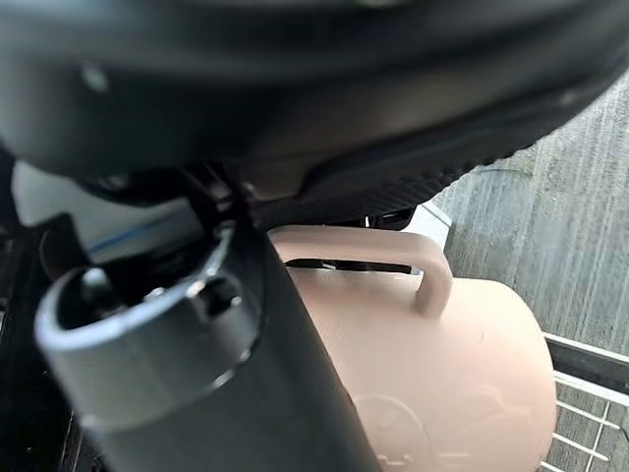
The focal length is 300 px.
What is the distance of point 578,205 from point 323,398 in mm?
757

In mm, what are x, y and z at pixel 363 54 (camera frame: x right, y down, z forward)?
(7, -28, 44)

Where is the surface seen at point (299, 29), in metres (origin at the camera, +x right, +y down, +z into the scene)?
(-0.002, -0.029, 0.040)

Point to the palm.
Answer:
(197, 373)

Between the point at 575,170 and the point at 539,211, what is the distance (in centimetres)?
10.2

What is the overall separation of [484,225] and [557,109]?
745 millimetres

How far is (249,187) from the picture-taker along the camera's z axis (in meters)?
0.061

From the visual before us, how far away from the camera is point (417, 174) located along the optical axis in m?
0.063

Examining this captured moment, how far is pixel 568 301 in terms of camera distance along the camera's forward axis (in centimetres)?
58.3

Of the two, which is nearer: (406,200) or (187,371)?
(187,371)

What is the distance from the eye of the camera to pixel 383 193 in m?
0.071

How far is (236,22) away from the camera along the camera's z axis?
0.126 feet

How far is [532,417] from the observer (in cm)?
10.7

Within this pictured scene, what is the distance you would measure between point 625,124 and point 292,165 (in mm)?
826

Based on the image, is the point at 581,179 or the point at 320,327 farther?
the point at 581,179

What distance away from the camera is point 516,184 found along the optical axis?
677mm

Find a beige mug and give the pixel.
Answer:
(441,394)

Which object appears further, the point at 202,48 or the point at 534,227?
the point at 534,227

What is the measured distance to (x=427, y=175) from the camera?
0.064 meters
